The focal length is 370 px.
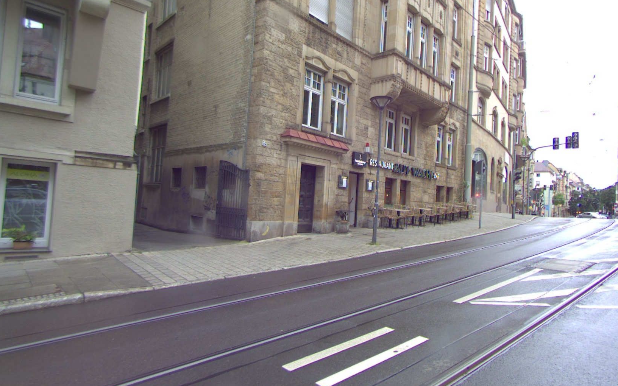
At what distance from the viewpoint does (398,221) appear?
16137 millimetres

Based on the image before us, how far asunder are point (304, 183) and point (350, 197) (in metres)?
2.96

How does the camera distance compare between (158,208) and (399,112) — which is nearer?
(158,208)

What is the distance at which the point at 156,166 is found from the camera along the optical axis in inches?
654

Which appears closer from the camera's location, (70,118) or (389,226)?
(70,118)

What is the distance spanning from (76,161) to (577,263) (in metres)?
10.6

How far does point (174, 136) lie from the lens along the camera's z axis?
1496cm

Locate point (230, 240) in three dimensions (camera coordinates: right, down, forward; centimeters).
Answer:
(-217, 127, 1036)

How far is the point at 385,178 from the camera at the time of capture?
17081mm

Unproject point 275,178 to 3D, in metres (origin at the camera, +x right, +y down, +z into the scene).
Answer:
(-1.00, -0.42, 11.38)

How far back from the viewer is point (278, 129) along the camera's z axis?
37.2 feet

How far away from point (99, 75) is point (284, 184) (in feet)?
18.5

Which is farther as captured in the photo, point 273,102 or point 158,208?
point 158,208

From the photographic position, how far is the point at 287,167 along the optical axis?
11659mm

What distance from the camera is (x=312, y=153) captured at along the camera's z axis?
12.5 metres

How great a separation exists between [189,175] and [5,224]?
652 cm

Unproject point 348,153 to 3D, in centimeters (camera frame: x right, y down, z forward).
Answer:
(150, -144, 1405)

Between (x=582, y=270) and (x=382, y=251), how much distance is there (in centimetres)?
426

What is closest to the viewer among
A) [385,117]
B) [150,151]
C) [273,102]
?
[273,102]

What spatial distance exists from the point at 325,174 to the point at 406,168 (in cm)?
594

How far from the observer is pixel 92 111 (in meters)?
7.98

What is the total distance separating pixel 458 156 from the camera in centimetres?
2211

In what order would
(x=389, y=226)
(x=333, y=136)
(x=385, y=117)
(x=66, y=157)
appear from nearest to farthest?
(x=66, y=157) → (x=333, y=136) → (x=389, y=226) → (x=385, y=117)
